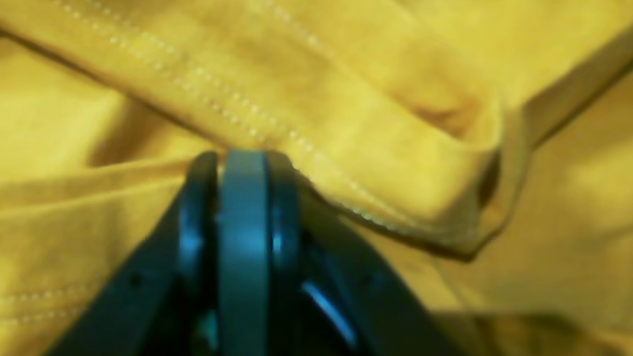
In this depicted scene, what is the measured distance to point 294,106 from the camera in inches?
5.23

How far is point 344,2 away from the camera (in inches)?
5.44

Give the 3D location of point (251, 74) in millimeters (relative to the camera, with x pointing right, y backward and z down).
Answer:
(-15, -134, -23)

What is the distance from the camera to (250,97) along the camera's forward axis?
13.3 cm

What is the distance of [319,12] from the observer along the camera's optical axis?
0.14m

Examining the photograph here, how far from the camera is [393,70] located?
13.6 cm

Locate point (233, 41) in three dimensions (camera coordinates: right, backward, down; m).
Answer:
(-0.019, -0.135, -0.031)

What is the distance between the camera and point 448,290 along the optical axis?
0.426ft

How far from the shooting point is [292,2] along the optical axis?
13.8 cm

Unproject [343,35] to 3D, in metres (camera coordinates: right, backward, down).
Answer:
(0.005, -0.137, -0.032)

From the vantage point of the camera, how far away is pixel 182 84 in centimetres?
13.5

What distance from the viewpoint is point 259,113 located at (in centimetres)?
13.3
